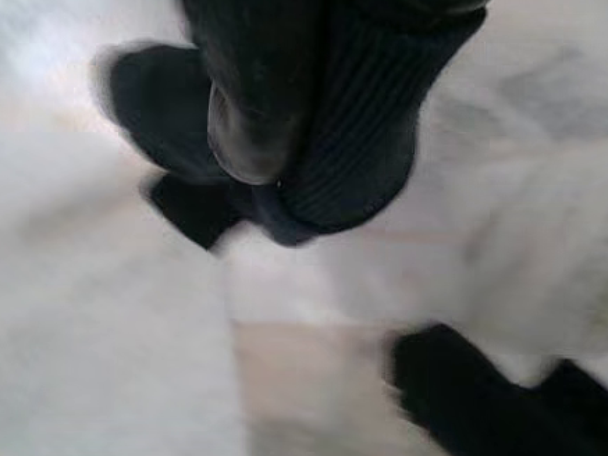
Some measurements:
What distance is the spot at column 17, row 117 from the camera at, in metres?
0.579 metres
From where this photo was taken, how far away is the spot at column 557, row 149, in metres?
0.716 metres
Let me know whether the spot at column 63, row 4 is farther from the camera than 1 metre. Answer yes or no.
no
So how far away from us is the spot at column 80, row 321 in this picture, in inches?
24.9 inches
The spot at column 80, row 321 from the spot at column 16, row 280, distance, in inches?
3.3 inches
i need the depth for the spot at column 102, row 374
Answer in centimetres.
64.9 centimetres
